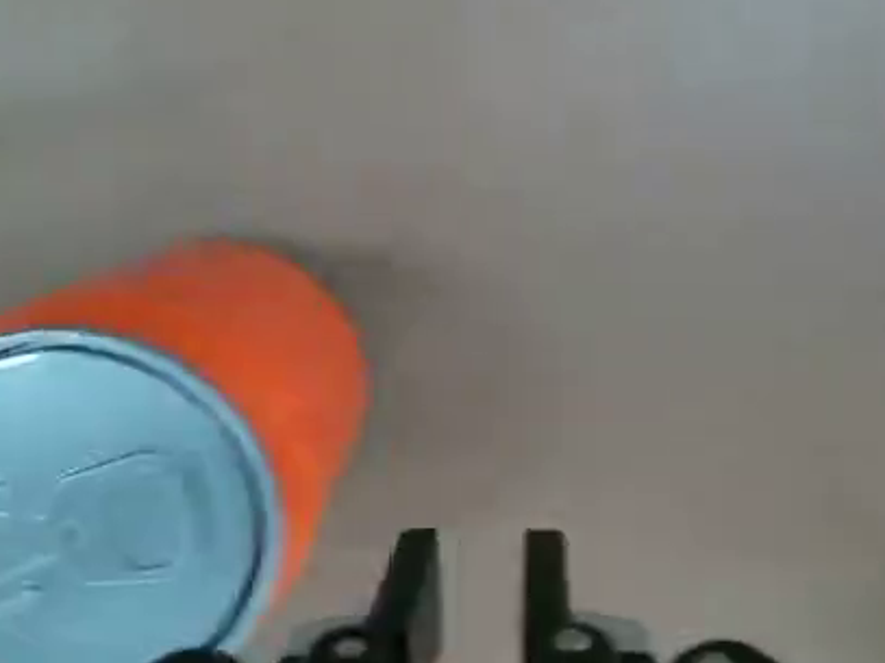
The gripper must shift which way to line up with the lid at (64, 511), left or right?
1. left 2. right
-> 1
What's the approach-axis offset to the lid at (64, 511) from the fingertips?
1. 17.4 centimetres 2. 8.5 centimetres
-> 1
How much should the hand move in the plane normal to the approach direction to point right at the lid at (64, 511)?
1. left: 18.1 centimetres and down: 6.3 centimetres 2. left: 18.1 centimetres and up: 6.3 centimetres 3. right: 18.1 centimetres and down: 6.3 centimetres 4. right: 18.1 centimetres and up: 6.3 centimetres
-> 1
